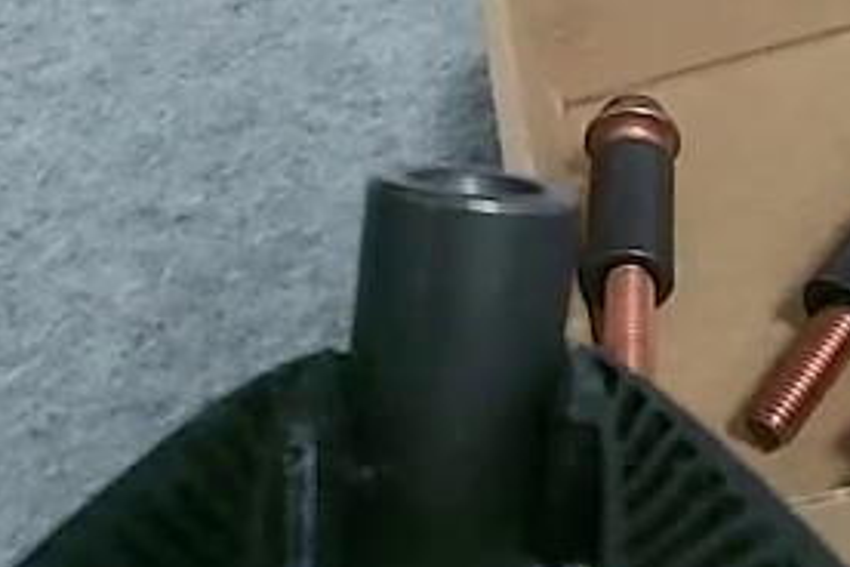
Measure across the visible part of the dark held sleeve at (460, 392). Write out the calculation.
Actual size ~ 2.0 cm
Edges: (343, 376), (560, 407)
Size in pixels = sqrt((560 - 343)**2 + (407 - 376)**2) = 219 px
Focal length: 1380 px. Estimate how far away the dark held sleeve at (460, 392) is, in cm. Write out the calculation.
Depth = focal length * actual size / size in pixels = 1380 * 2.0 / 219 = 12.6 cm
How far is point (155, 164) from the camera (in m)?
0.355
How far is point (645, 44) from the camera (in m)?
0.320
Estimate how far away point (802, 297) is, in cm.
25.5
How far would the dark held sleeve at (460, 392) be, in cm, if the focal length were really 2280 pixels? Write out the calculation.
Depth = focal length * actual size / size in pixels = 2280 * 2.0 / 219 = 20.8 cm
